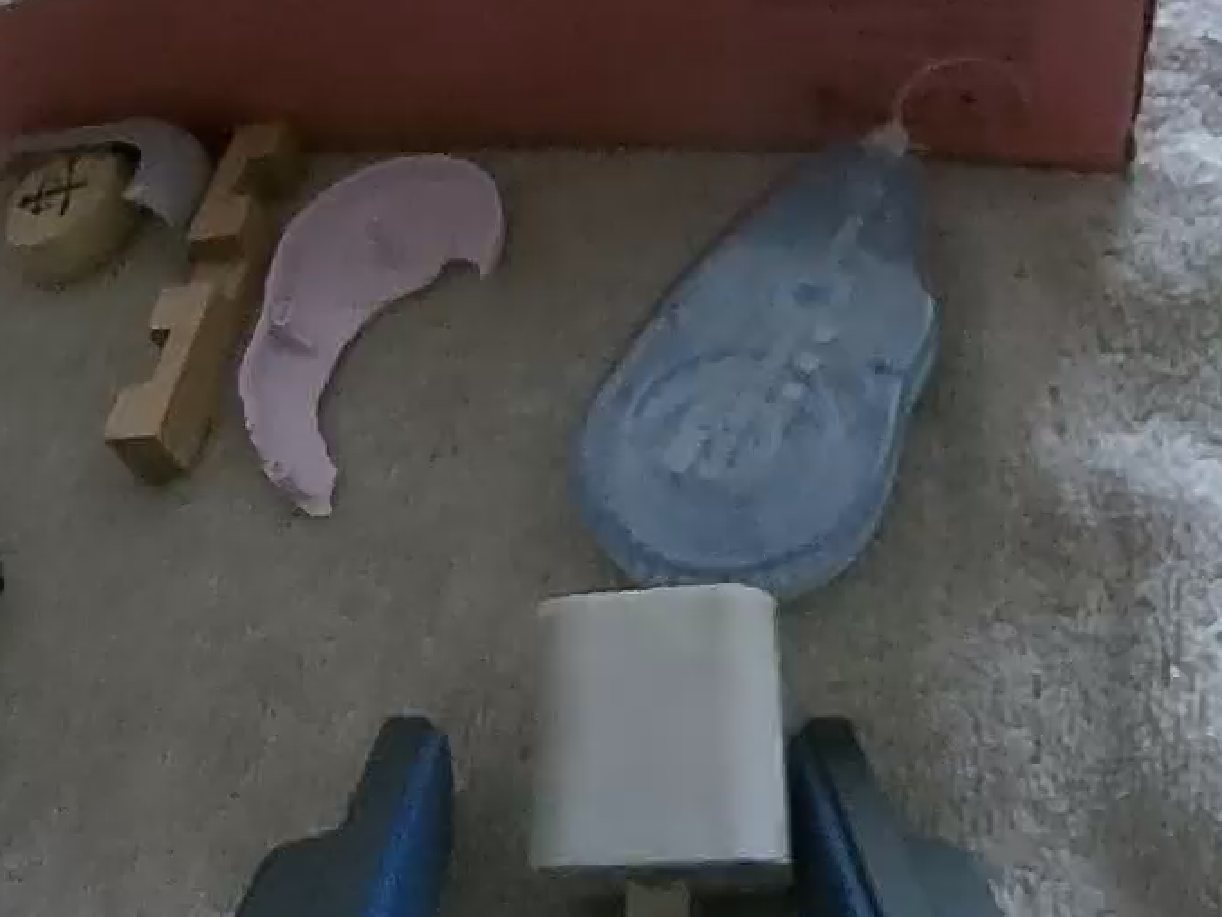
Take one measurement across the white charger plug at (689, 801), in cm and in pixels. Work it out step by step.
Actual size ≈ 2.4 cm
Opposite edges: (533, 806), (788, 799)
Apparent size = √((788 - 533)² + (806 - 799)²) = 255 px
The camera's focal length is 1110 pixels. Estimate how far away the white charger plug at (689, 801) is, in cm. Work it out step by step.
Depth = focal length · actual size / apparent size = 1110 · 2.4 / 255 = 10.4 cm
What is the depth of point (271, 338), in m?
0.17
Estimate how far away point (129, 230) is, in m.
0.21
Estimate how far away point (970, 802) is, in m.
0.12
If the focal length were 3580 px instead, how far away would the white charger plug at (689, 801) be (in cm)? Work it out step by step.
Depth = focal length · actual size / apparent size = 3580 · 2.4 / 255 = 33.7 cm
